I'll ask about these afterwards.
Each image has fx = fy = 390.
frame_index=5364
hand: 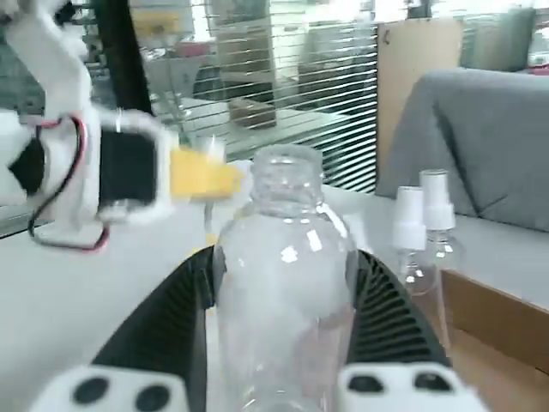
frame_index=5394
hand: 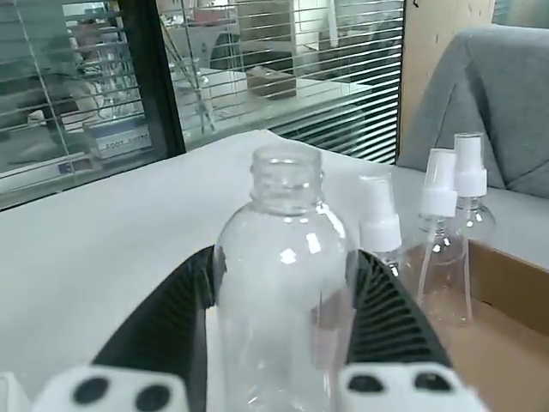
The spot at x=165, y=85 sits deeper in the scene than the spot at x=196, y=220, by 27.3 cm.
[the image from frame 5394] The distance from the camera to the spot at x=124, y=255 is 42.7 cm.
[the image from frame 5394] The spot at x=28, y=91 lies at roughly 66.3 cm from the camera.
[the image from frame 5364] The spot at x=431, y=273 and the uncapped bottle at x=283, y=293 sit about 21.2 cm from each other.
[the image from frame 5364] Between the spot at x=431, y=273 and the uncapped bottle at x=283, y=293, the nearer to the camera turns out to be the uncapped bottle at x=283, y=293.
